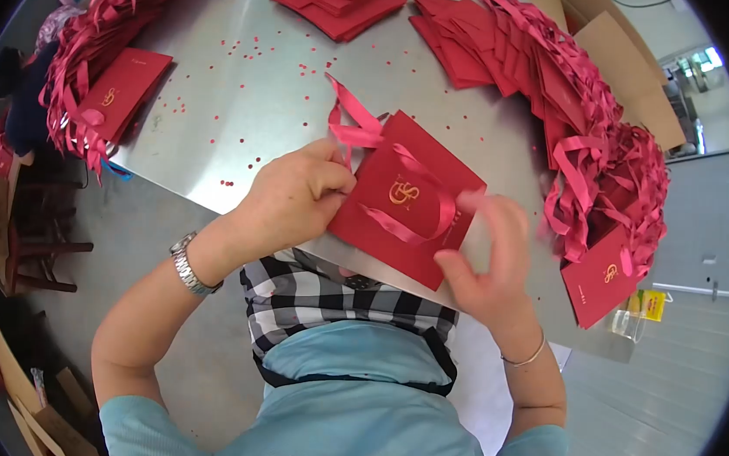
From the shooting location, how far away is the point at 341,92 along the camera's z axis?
271 mm

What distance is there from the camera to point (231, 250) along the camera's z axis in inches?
7.19

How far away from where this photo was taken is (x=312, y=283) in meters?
0.458

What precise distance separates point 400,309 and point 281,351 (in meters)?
0.221

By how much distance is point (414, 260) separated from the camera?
26.4cm

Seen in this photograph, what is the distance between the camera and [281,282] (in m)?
0.438

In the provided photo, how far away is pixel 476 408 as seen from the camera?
3.616 ft

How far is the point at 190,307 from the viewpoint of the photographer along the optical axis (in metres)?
0.188

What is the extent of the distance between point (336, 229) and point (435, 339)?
28.2cm

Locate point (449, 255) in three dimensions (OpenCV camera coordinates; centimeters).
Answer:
(6.9, 2.2, 21.0)

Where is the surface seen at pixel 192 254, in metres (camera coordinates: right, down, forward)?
(-0.133, 0.019, 0.174)

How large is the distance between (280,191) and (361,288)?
1.065 ft

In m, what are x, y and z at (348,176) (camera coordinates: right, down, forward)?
(-0.014, -0.045, 0.230)

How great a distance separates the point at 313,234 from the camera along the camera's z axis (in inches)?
8.24

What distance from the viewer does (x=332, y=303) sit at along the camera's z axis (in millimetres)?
450

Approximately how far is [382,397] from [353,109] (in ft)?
1.058
